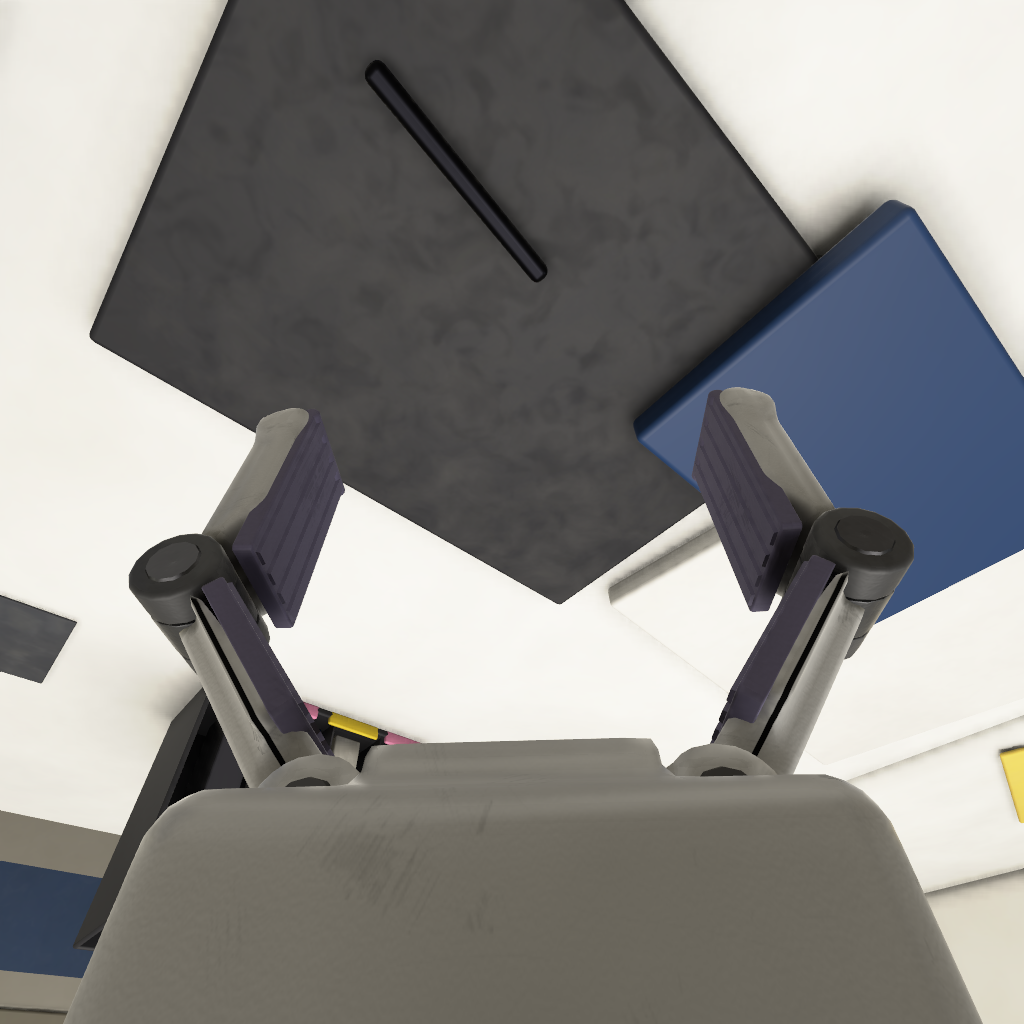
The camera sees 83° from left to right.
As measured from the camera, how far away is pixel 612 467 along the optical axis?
50.5cm

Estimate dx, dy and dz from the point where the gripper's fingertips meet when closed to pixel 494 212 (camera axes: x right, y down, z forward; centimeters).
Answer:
(-1.1, -17.0, 21.9)

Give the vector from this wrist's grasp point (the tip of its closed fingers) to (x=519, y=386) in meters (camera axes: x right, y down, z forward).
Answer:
(0.005, -0.083, 0.314)

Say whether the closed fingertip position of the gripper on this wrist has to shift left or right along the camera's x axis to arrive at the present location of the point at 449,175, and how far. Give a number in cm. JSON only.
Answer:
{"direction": "left", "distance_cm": 3.7}

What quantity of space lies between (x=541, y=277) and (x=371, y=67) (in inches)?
5.72

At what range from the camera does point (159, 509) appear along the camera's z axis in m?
0.549

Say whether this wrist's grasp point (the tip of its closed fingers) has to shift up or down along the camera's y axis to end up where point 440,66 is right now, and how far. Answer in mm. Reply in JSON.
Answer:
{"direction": "up", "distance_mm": 230}

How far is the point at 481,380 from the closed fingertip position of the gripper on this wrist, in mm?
322

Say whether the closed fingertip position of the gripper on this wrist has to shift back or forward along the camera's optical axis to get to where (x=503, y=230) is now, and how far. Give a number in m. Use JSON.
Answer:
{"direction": "forward", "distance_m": 0.226}

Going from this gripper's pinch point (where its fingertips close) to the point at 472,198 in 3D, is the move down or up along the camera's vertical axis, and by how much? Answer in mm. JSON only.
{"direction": "up", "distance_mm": 175}

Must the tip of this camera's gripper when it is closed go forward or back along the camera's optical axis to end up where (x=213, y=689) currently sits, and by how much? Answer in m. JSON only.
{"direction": "back", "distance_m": 0.048}

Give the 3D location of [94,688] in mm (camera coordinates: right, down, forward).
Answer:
(-542, 229, 749)

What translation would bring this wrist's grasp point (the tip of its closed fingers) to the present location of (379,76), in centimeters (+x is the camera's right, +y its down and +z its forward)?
(-7.1, -21.8, 17.3)

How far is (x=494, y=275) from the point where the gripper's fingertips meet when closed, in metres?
0.296

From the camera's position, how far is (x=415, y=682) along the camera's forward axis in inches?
29.94

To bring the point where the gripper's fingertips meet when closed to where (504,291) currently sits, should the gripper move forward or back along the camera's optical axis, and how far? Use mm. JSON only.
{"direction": "forward", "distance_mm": 264}

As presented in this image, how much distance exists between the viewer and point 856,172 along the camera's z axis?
0.374 meters

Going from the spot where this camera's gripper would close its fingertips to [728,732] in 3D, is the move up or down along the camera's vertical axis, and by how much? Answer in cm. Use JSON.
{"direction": "down", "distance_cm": 4.4}

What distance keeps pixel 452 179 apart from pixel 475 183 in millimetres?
14
